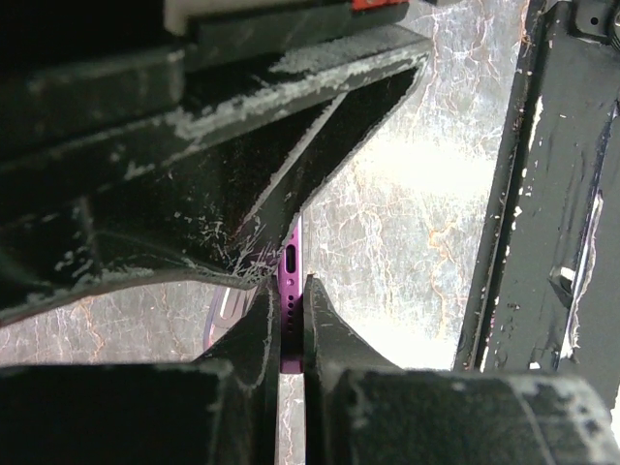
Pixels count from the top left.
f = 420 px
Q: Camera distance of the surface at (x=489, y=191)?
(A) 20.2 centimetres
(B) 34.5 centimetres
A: B
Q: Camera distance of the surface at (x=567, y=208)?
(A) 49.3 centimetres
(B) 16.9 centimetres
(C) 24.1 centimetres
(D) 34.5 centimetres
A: D
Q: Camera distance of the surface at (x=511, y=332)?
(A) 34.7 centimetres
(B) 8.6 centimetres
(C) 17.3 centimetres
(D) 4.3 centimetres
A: A
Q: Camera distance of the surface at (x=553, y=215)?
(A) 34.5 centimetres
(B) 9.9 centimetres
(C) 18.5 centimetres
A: A
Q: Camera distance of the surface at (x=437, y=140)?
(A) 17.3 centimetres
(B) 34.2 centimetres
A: B
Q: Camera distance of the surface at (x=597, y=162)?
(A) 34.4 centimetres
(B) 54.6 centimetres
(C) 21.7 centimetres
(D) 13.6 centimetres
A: A
